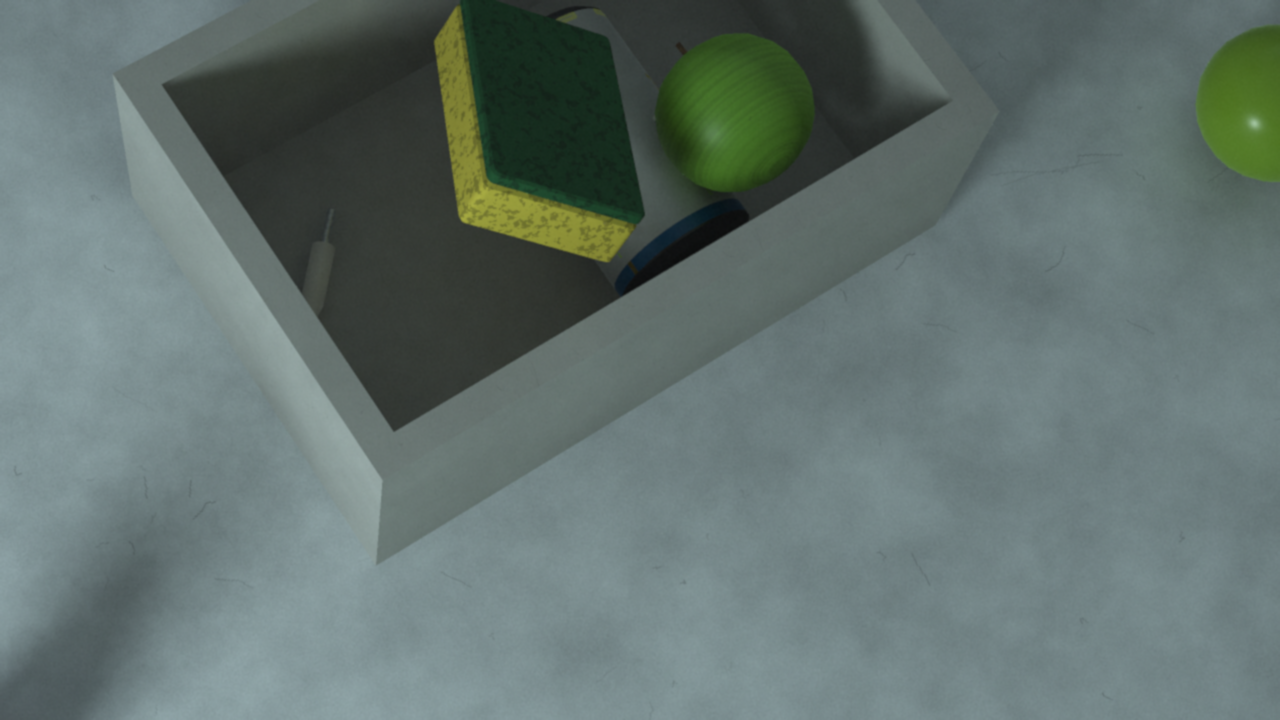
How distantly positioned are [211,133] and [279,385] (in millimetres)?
115

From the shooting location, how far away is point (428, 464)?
1.013 meters

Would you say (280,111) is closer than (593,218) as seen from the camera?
No

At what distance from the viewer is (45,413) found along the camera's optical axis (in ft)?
3.642

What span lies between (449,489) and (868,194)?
8.24 inches

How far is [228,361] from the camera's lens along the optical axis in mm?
1128

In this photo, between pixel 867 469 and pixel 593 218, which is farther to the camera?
pixel 867 469

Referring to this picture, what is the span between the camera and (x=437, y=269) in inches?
45.29

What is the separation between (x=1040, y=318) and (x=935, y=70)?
15.3 centimetres

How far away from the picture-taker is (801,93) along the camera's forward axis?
3.525 ft

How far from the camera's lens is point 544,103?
104.6cm

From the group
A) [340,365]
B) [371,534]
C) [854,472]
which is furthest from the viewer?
[854,472]

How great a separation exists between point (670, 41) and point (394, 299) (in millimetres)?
181

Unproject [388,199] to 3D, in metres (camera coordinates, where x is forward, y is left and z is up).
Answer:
(1.159, 0.112, 0.071)

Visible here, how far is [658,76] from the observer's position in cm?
119.6

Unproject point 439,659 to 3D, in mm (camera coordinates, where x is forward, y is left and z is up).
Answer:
(1093, 84, -125)

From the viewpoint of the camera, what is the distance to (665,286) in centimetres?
103.3

